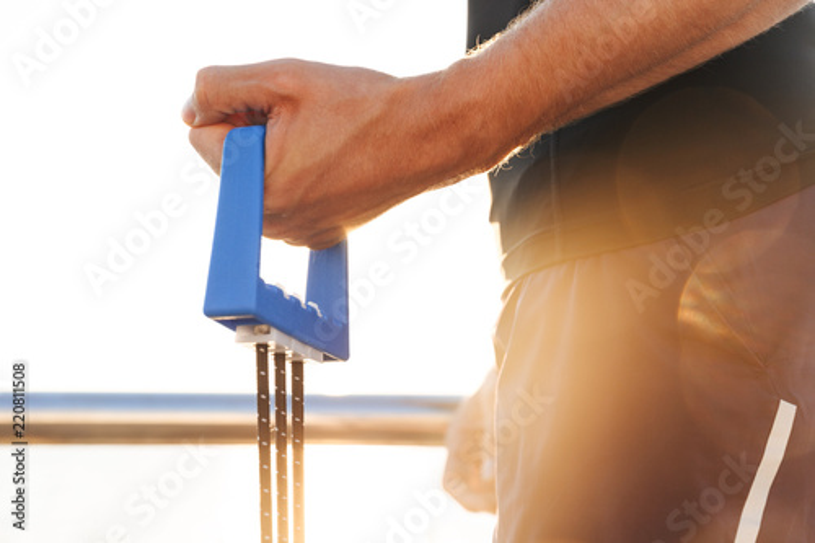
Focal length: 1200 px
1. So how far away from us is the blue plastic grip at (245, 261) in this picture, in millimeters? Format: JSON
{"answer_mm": 543}
